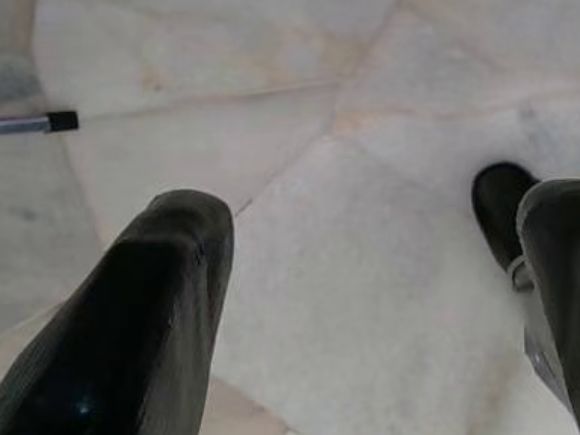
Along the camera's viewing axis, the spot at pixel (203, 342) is 86 millimeters out.
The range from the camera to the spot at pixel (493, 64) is 602 millimeters.
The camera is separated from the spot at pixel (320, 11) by 636 millimeters.
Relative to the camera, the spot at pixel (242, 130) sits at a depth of 682 millimeters.
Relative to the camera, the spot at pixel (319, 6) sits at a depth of 636 millimeters.
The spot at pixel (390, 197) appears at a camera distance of 652 millimeters.
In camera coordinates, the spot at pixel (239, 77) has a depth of 673 millimeters.
